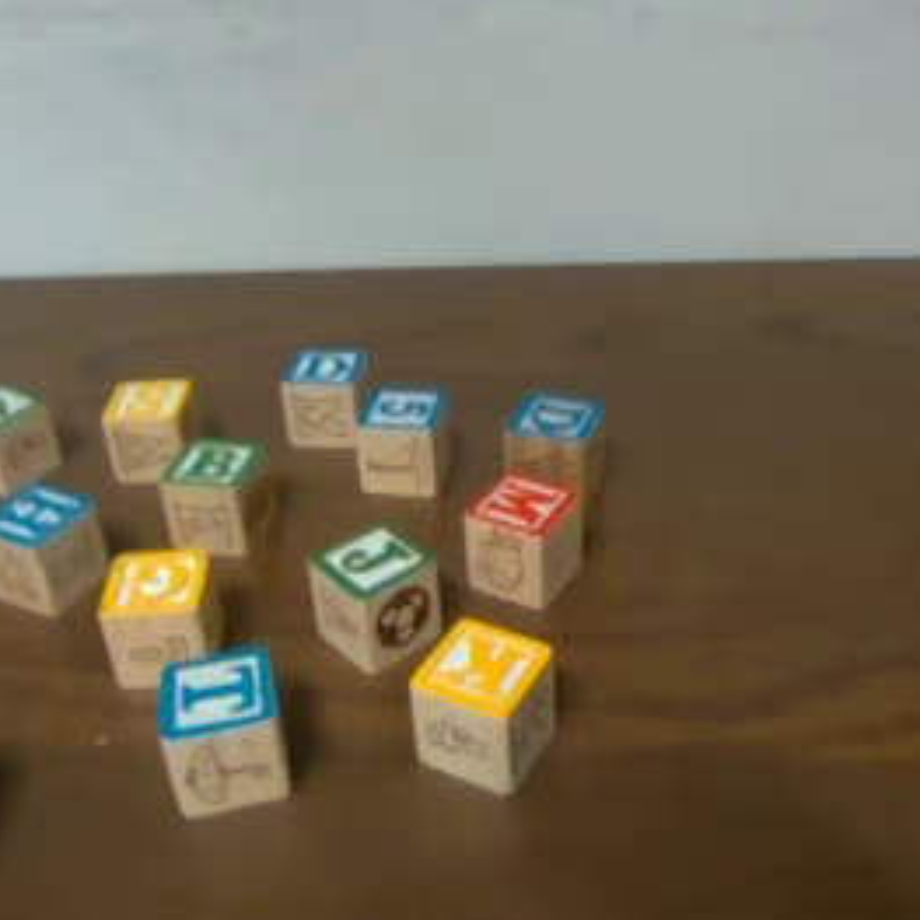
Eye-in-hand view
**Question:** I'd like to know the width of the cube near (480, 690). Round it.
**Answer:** around 0.04 metres

